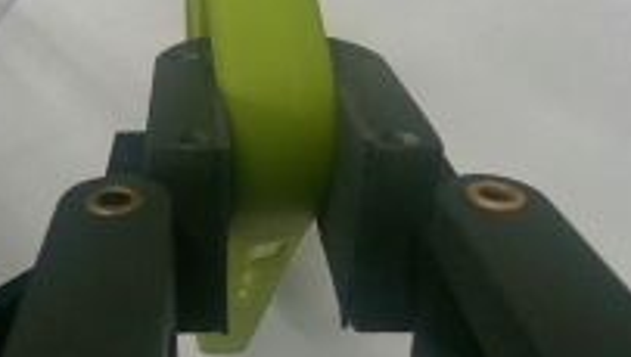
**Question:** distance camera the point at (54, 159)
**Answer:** Somewhere near 28.2cm.

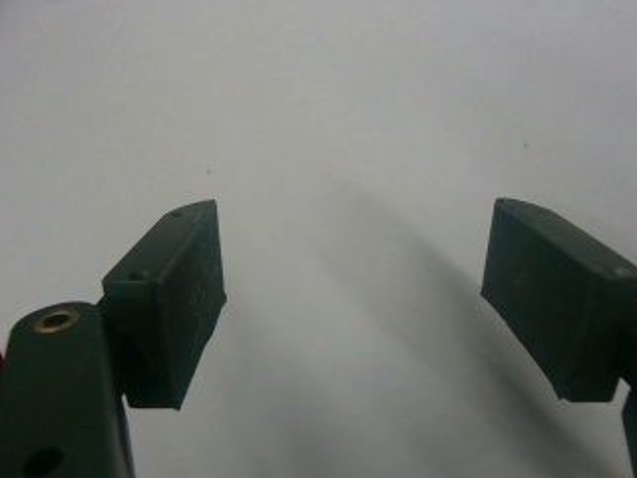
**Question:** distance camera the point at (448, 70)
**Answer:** Somewhere near 15.9cm.

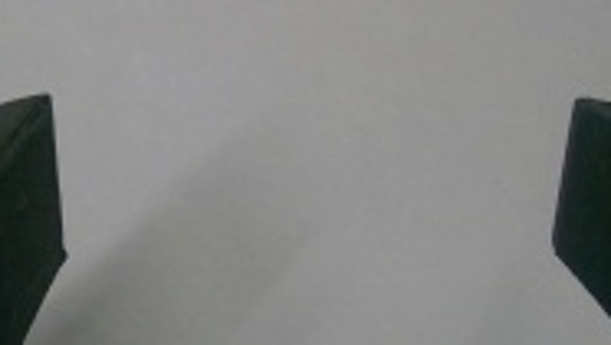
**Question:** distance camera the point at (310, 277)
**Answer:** Somewhere near 15.7cm.

